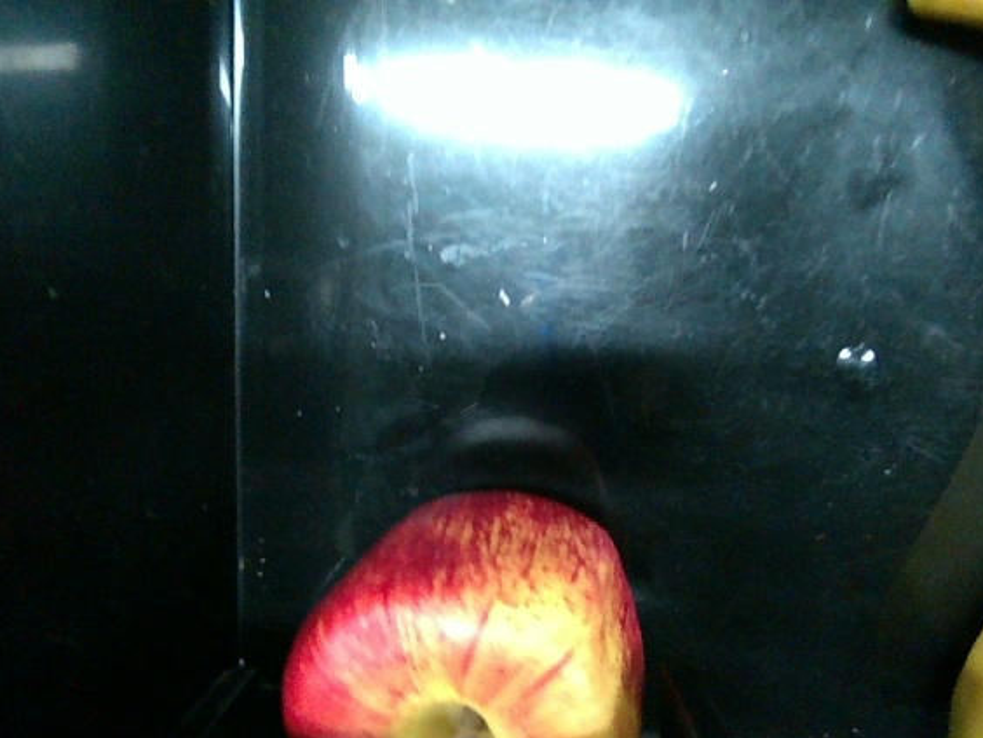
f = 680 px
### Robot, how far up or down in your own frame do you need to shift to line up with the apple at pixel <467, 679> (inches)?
Up by 0.9 in

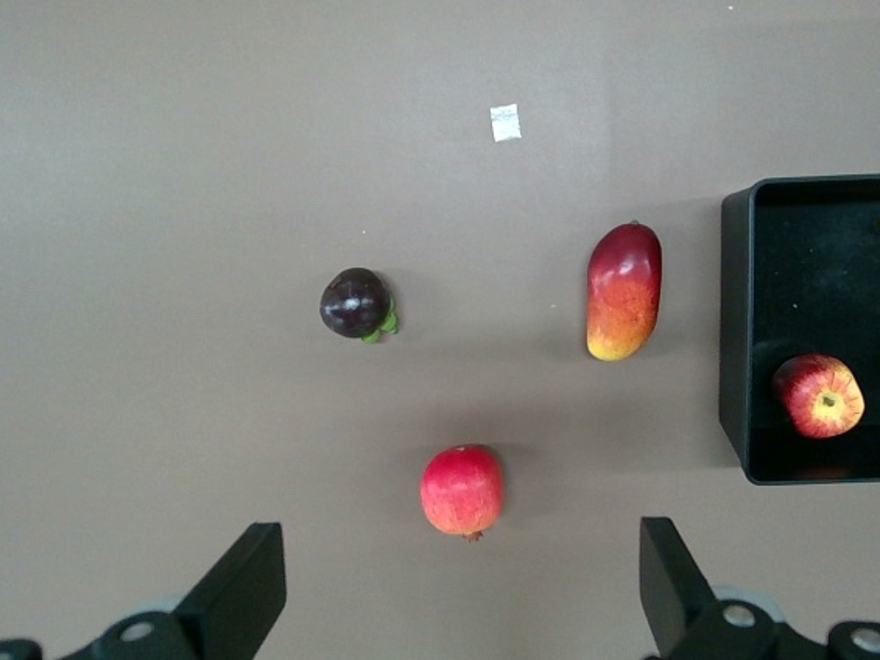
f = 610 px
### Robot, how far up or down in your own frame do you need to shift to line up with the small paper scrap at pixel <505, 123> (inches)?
Up by 7.5 in

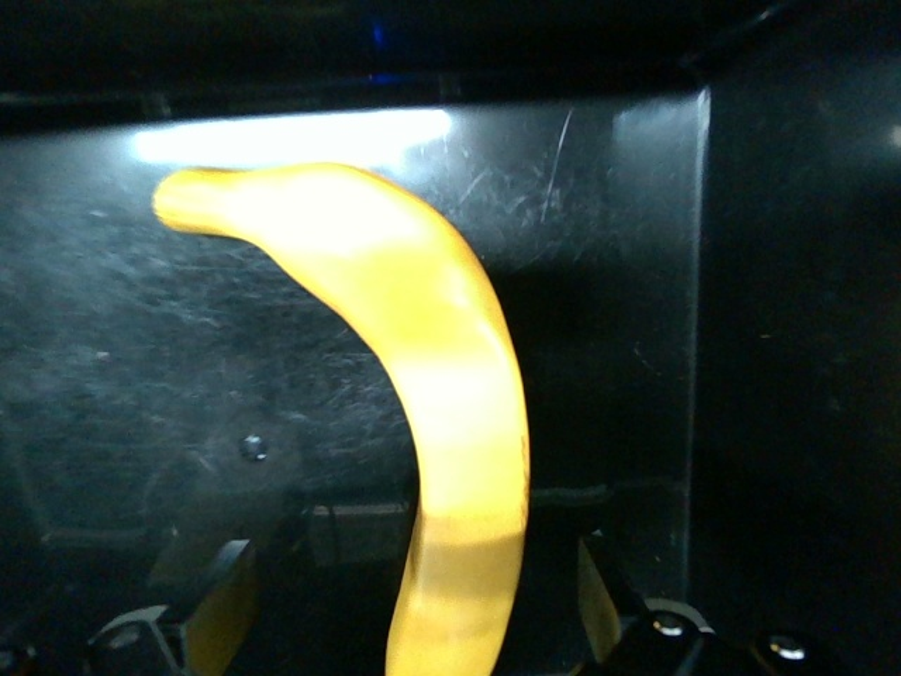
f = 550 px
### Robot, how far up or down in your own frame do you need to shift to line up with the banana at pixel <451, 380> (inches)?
Up by 2.1 in

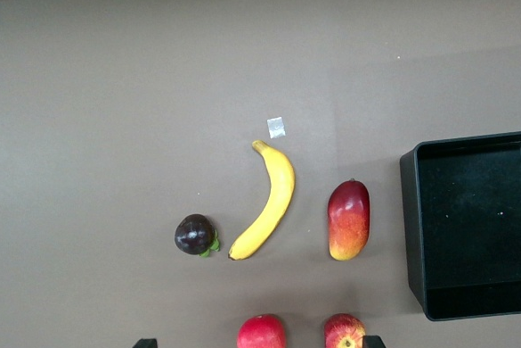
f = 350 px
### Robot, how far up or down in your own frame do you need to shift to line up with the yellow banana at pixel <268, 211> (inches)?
Up by 1.4 in

